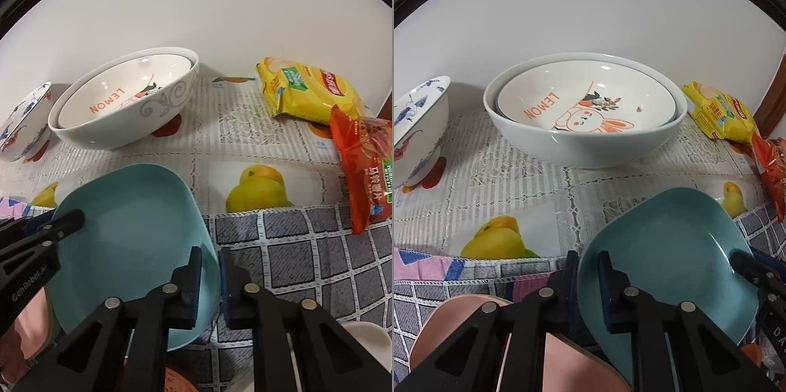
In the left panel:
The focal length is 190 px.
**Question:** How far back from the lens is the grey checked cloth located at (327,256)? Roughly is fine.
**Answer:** The estimated depth of the grey checked cloth located at (327,256) from the camera is 119 millimetres.

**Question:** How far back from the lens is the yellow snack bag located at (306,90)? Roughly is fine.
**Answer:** The estimated depth of the yellow snack bag located at (306,90) from the camera is 161 millimetres.

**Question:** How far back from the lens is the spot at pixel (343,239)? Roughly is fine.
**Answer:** The estimated depth of the spot at pixel (343,239) from the camera is 125 millimetres.

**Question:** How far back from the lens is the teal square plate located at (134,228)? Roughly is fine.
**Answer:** The estimated depth of the teal square plate located at (134,228) from the camera is 146 millimetres.

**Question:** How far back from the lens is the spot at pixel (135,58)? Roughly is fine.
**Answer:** The estimated depth of the spot at pixel (135,58) from the camera is 222 millimetres.

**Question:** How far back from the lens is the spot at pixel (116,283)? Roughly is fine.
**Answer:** The estimated depth of the spot at pixel (116,283) from the camera is 132 millimetres.

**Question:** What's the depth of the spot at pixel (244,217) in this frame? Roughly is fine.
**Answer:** The range from the camera to the spot at pixel (244,217) is 145 millimetres.

